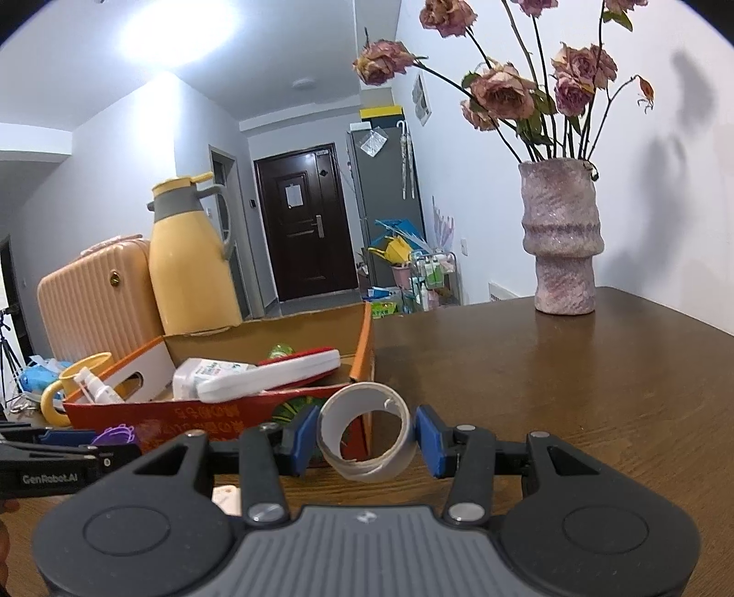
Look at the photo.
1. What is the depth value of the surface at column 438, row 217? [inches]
87.7 inches
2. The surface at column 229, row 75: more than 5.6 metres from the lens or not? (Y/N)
N
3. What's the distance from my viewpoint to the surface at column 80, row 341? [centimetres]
47.2 centimetres
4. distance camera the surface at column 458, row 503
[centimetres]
6.0 centimetres
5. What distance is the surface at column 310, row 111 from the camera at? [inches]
149.5 inches
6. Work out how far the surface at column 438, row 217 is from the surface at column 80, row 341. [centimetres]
218.5 centimetres
